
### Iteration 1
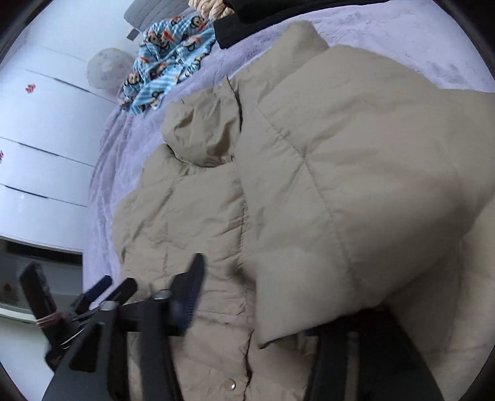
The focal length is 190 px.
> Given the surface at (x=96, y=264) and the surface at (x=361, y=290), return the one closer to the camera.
The surface at (x=361, y=290) is nearer the lens.

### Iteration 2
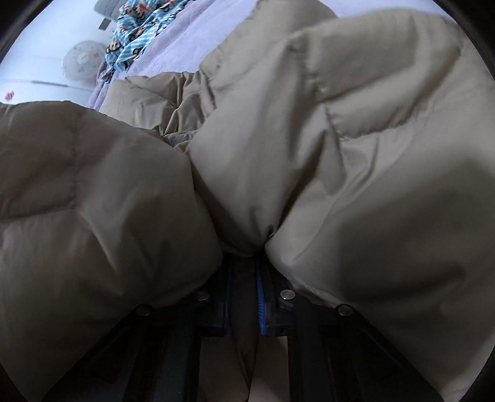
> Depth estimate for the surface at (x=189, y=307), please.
I'd estimate 72 millimetres.
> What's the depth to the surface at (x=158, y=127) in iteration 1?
The surface at (x=158, y=127) in iteration 1 sits about 340 millimetres away.
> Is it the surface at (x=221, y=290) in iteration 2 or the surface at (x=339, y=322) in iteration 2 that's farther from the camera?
It's the surface at (x=221, y=290) in iteration 2.
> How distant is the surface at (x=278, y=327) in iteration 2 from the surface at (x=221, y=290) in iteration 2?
I'd say 32 millimetres.
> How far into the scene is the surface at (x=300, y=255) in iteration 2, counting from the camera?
Around 86 millimetres.
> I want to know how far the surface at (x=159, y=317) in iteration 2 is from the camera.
Estimated at 65 millimetres.
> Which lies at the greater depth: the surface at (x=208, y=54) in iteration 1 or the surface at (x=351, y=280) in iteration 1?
The farther one is the surface at (x=208, y=54) in iteration 1.
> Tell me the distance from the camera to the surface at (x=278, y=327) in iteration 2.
Roughly 66 millimetres from the viewpoint.
